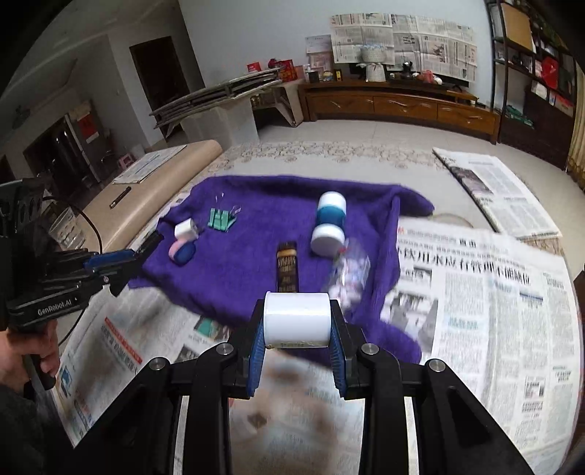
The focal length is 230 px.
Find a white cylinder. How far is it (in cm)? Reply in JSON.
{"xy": [297, 320], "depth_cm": 9.9}
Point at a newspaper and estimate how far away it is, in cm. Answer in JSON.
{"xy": [141, 168], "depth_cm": 55.5}
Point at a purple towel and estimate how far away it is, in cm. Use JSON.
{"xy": [230, 271], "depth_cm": 26.2}
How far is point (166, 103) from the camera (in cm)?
289.3
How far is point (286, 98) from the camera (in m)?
1.70
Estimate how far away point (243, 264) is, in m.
0.27
